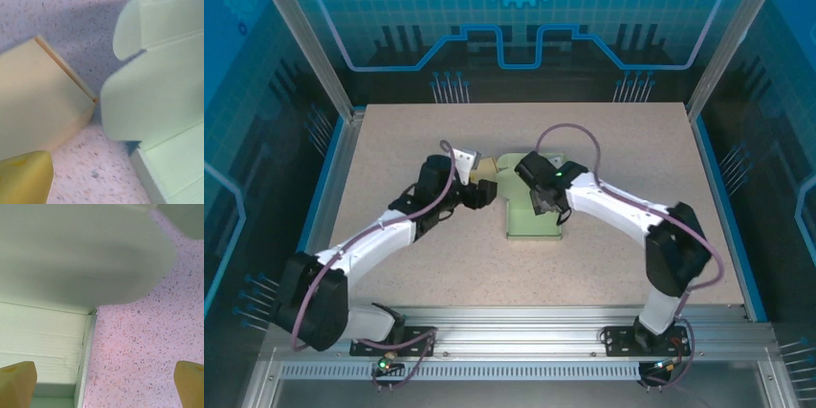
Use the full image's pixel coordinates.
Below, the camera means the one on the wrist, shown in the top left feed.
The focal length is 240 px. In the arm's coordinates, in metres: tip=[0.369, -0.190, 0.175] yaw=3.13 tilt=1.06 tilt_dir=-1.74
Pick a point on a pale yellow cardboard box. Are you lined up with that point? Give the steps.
Pale yellow cardboard box: at (2, 109)
Going straight down, the gripper lands at: (88, 201)
Offset right in the picture ≈ -0.089 m
Offset up in the picture ≈ 0.067 m
Picture right, in the arm's axes = (cos(yaw), sin(yaw)) = (cos(3.13), sin(3.13)) = (-1.000, 0.012)
Picture up, in the arm's axes = (-sin(yaw), cos(yaw)) = (-0.012, -1.000)
Move = offset right × picture right + offset up × picture up = -0.089 × (-1.000, 0.012) + 0.067 × (-0.012, -1.000) = (0.088, -0.068) m
Goal = tip + move = (0.369, -0.190) + (0.088, -0.068) = (0.457, -0.258) m
Distance to move = √(0.088² + (-0.068)²) = 0.111 m
Lined up (within 0.02 m)? 0.111 ≥ 0.02, so no
